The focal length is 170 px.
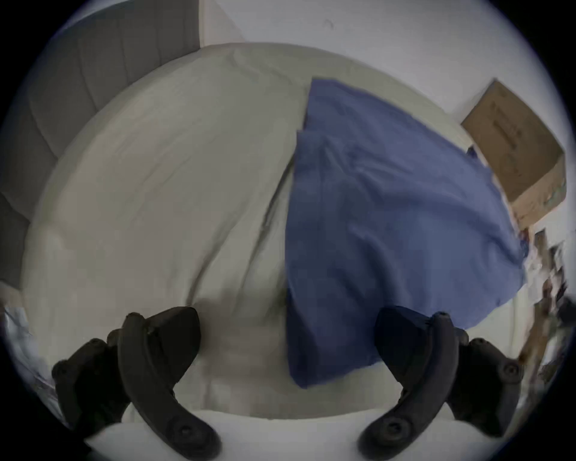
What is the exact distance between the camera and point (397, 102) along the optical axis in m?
0.192
